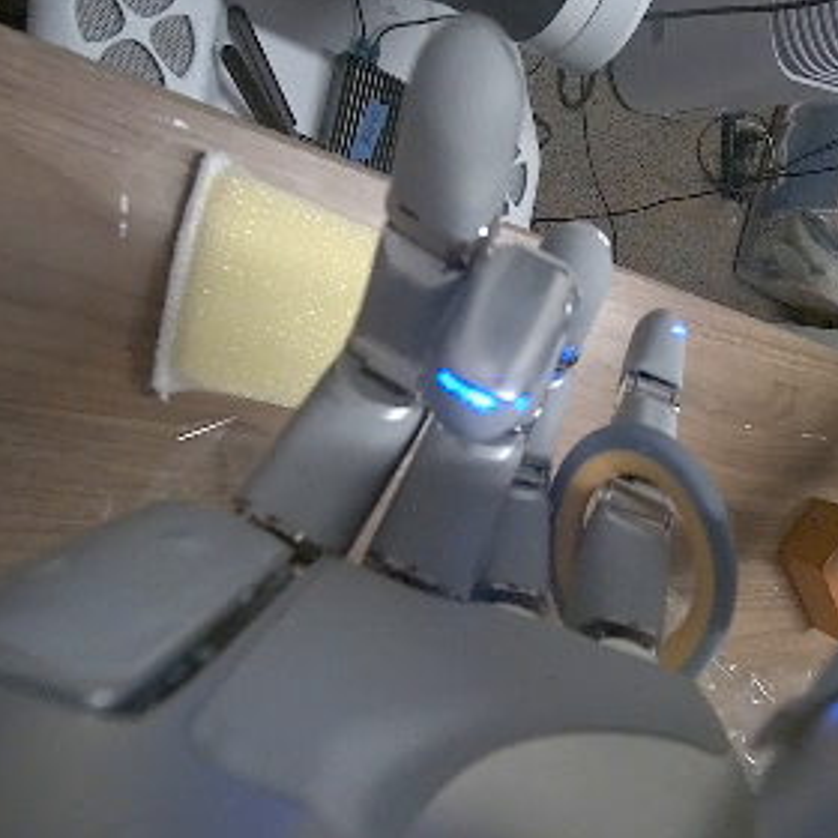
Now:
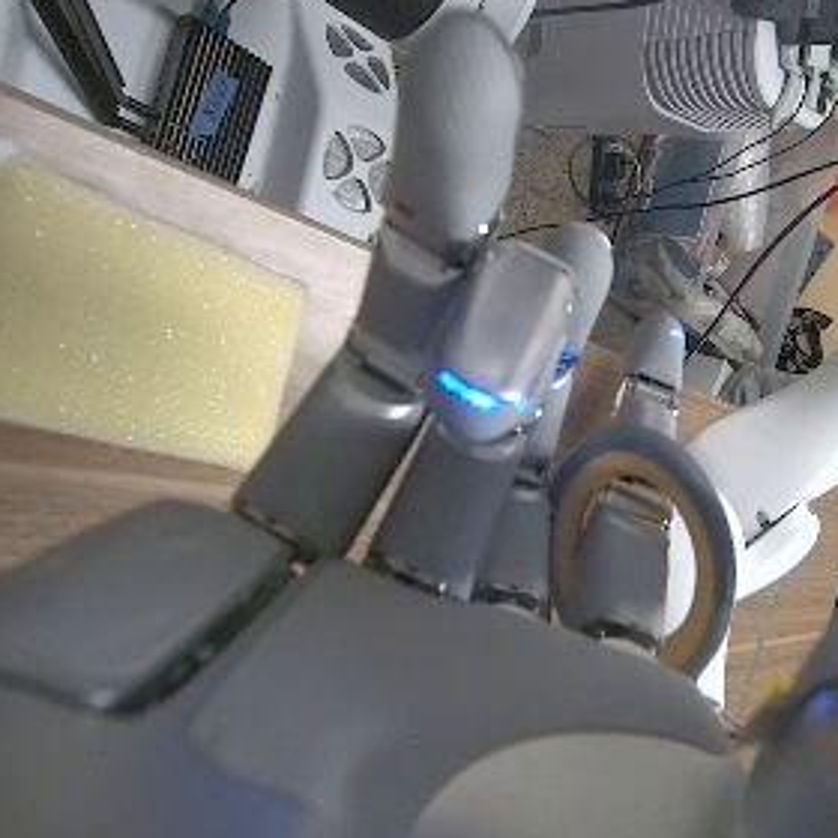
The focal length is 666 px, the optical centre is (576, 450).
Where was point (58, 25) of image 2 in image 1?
[243, 76]
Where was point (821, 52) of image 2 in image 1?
out of view
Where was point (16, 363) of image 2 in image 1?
[234, 345]
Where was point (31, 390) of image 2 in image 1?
[246, 368]
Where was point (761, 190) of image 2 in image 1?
out of view
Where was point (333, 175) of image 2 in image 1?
hidden
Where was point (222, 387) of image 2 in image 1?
hidden
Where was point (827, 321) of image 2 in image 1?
out of view
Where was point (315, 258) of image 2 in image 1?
hidden
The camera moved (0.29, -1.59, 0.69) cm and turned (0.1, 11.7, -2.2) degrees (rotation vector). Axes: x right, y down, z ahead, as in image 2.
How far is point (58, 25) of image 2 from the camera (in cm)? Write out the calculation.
Same point in image 1: (243, 76)
Lens distortion: small, but non-square pixels can throw off triangulation
Depth ≈ 59.4 cm
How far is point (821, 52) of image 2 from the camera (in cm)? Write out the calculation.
Same point in image 1: out of view, so can't triangulate
Depth ≈ 95.4 cm
